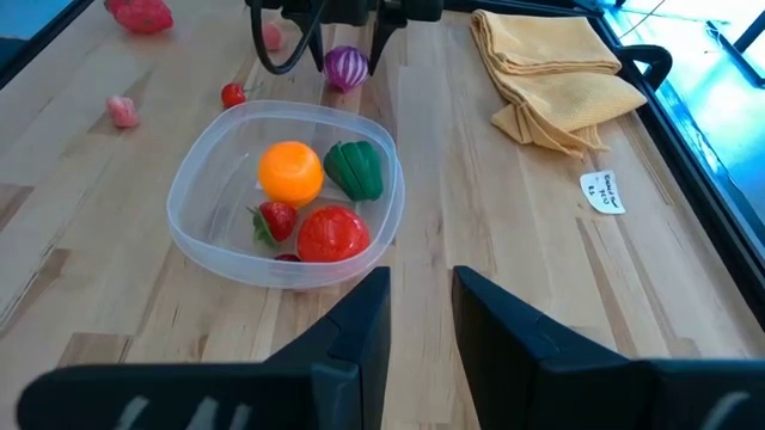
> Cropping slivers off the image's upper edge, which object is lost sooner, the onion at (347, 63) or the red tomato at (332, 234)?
the onion
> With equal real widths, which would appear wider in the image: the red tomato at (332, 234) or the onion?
the red tomato
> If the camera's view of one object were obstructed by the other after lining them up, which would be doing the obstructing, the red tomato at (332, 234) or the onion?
the red tomato
